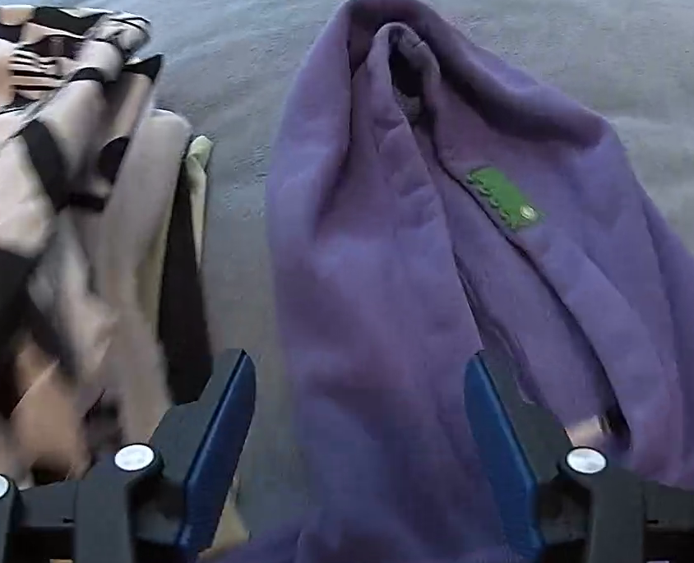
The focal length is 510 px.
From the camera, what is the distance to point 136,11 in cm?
41.6

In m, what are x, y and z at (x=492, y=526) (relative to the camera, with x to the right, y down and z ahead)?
(0.055, 0.095, 0.173)

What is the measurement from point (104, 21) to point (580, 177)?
9.74 inches

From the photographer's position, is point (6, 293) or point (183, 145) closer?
point (6, 293)

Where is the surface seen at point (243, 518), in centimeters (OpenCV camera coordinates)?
(-4.5, 10.4, 20.2)

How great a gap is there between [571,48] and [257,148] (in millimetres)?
224

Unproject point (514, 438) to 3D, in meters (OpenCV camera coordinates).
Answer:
(0.030, 0.028, 0.084)

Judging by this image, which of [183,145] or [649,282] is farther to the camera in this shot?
[183,145]

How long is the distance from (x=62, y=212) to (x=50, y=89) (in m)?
0.056

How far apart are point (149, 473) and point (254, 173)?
237 mm

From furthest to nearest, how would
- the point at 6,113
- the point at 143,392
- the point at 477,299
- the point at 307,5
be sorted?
1. the point at 307,5
2. the point at 477,299
3. the point at 143,392
4. the point at 6,113

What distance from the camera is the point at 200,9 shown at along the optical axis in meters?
0.383

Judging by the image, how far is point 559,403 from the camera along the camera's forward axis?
0.640ft

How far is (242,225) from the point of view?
27.4 cm

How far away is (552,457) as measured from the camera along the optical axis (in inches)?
3.04

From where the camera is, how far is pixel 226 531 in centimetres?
19.6

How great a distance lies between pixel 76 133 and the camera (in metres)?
0.156

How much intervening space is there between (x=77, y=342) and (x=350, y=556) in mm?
117

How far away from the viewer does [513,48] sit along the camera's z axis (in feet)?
0.994

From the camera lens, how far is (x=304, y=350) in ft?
0.625

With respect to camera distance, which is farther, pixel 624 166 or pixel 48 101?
pixel 624 166

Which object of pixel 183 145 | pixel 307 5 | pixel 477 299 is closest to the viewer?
pixel 477 299

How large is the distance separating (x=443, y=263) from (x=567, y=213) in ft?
0.254
